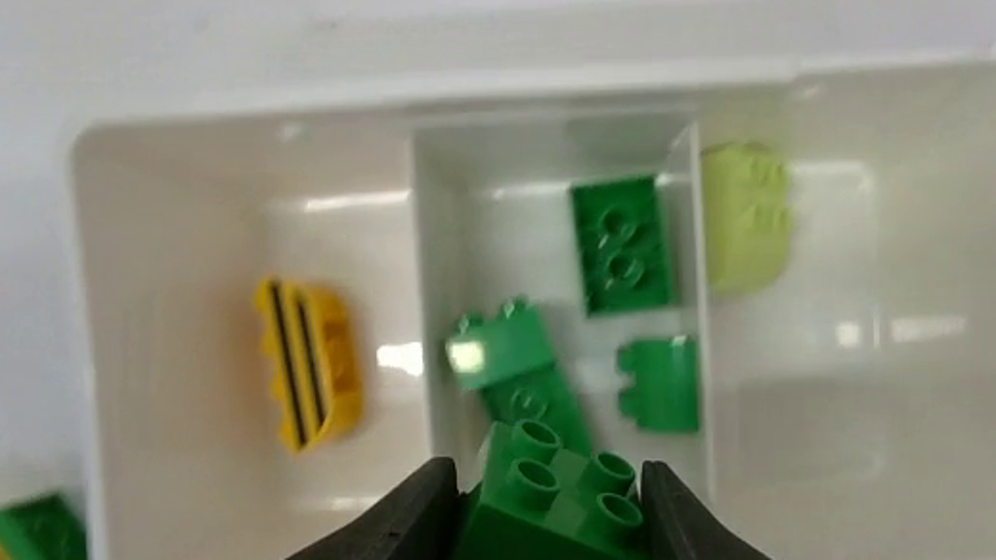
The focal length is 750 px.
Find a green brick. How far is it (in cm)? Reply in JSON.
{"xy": [660, 402], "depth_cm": 24.4}
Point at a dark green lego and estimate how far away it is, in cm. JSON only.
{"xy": [549, 551], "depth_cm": 12.1}
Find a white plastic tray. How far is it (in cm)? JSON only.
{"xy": [876, 436], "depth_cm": 29.4}
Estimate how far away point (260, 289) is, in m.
0.258
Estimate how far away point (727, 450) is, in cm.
29.5
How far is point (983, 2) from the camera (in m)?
0.286
